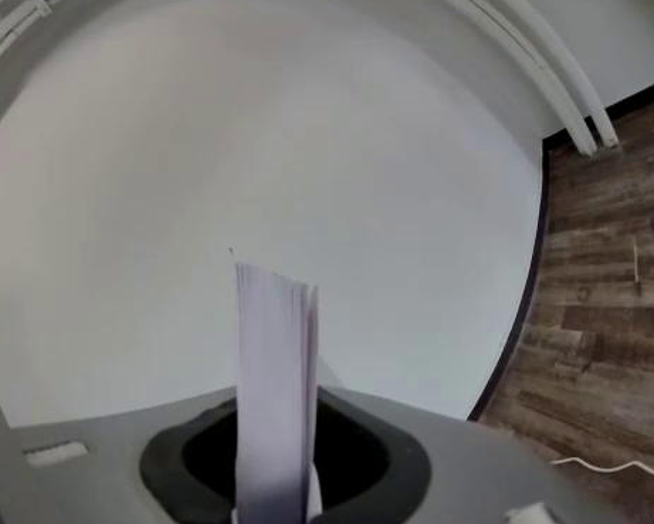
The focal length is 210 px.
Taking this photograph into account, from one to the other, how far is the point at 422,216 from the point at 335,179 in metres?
0.252

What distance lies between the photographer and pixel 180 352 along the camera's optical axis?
370mm

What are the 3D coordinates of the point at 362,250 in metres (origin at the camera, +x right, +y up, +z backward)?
(0.083, 0.027, -0.511)

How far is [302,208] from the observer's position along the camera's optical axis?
47.6cm

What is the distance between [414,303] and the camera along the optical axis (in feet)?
1.805

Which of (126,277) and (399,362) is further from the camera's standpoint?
(399,362)

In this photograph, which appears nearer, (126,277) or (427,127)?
(126,277)

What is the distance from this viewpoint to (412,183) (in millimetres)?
569

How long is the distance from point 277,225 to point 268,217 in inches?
0.96

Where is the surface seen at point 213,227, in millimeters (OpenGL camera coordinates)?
(-238, 77, -415)

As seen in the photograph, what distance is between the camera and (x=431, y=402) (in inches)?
22.17

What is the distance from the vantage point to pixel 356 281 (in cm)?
50.1

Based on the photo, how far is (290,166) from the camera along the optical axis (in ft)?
1.558

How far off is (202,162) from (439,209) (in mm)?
622

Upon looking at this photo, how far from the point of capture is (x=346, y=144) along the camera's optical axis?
52.1cm

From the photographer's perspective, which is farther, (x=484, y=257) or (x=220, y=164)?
(x=484, y=257)

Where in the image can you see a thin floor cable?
[632,463]

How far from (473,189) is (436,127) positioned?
0.227 metres
